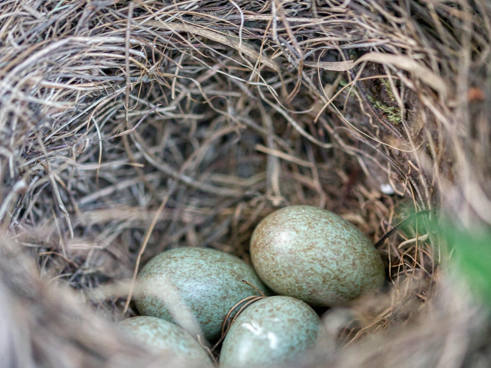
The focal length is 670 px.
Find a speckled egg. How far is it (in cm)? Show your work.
Pixel: (194, 286)
Edge pixels: (136, 289), (263, 283)
Apparent span = sqrt((263 - 136)^2 + (289 - 283)^2) = 127 px
Real span ≈ 2.8 cm
Depth = focal length * real span / apparent span = 670 * 2.8 / 127 = 14.8 cm
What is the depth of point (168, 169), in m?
0.167
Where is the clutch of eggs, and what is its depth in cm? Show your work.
Pixel: (227, 281)
Edge pixels: (124, 328), (377, 252)
Apparent span = sqrt((377 - 124)^2 + (328 - 252)^2) = 264 px
Real span ≈ 5.8 cm
Depth = focal length * real span / apparent span = 670 * 5.8 / 264 = 14.7 cm
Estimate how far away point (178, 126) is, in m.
0.166
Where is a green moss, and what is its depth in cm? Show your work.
Pixel: (385, 107)
Edge pixels: (378, 79), (397, 124)
Apparent span = sqrt((397 - 378)^2 + (124 - 79)^2) = 49 px
Real span ≈ 1.0 cm
Depth = focal length * real span / apparent span = 670 * 1.0 / 49 = 13.7 cm
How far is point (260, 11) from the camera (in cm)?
14.3
